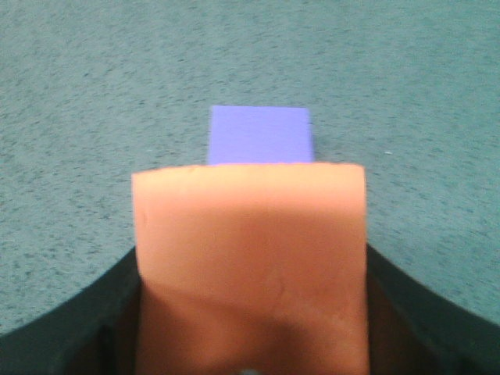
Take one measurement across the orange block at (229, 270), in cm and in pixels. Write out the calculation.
Physical size ≈ 5.4 cm
Endpoints: (140, 272), (365, 268)
Size in pixels = √((365 - 140)² + (272 - 268)²) = 225 px
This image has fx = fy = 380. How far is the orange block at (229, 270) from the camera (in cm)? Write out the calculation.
Depth = focal length × physical size / size in pixels = 380 × 5.4 / 225 = 9.1 cm
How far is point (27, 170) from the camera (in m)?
0.28
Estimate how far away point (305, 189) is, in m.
0.09
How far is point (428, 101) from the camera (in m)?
0.32
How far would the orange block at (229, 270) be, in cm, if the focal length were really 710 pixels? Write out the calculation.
Depth = focal length × physical size / size in pixels = 710 × 5.4 / 225 = 17.0 cm
